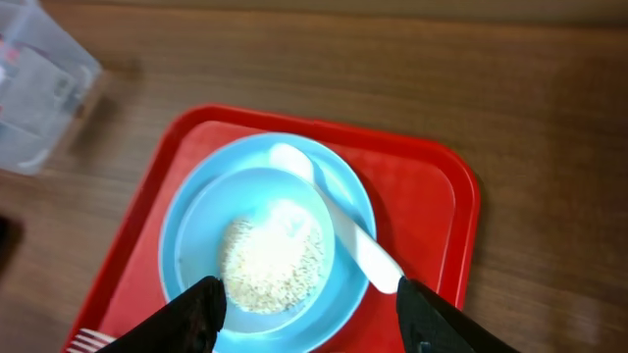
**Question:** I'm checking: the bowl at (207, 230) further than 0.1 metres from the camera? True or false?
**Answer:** true

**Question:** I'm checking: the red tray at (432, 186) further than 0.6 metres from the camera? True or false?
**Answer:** false

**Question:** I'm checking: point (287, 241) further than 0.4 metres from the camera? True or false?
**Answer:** false

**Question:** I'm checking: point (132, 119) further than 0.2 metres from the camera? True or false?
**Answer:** true

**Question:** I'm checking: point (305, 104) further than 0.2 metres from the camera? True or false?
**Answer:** true

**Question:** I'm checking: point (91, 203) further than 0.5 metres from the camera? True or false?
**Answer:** false

